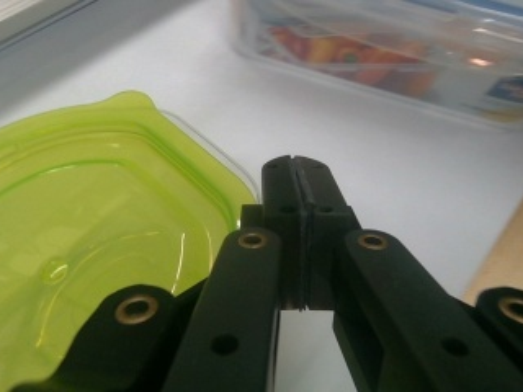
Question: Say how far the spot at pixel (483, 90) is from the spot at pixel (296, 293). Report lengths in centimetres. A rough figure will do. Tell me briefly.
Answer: Between the spot at pixel (483, 90) and the spot at pixel (296, 293), the distance is 16cm.

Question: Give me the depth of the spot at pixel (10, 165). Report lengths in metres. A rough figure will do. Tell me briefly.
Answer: The camera sees the spot at pixel (10, 165) at a depth of 0.17m.

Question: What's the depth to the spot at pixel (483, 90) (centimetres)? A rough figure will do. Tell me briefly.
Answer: The z-distance from the camera to the spot at pixel (483, 90) is 18cm.

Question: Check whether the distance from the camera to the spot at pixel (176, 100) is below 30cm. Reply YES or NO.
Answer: YES

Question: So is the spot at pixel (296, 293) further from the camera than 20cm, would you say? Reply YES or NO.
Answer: NO

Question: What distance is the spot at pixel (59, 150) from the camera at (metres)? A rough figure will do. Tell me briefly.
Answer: The distance between the lens and the spot at pixel (59, 150) is 0.18m.

